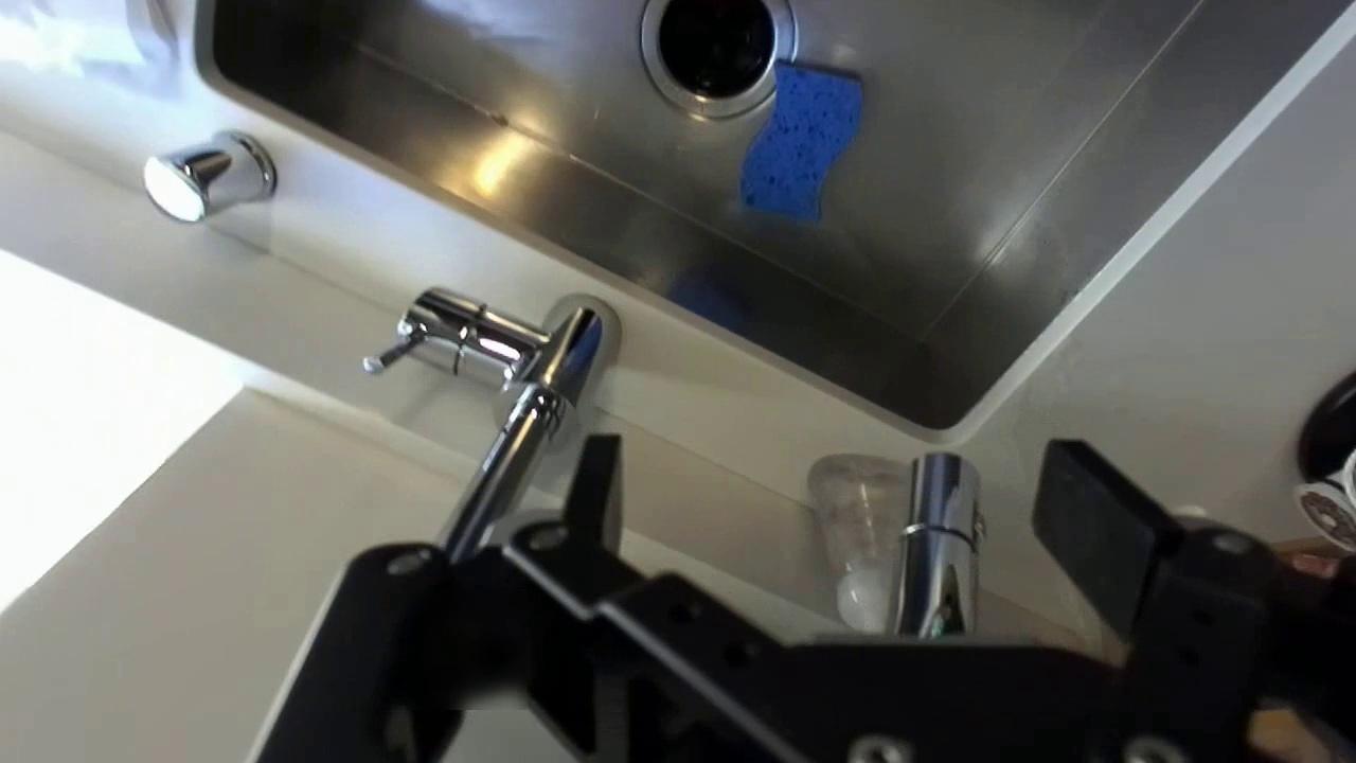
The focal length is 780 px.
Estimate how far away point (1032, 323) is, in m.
0.54
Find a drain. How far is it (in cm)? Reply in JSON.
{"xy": [713, 40], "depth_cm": 57.8}
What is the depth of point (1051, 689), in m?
0.09
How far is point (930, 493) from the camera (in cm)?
28.4
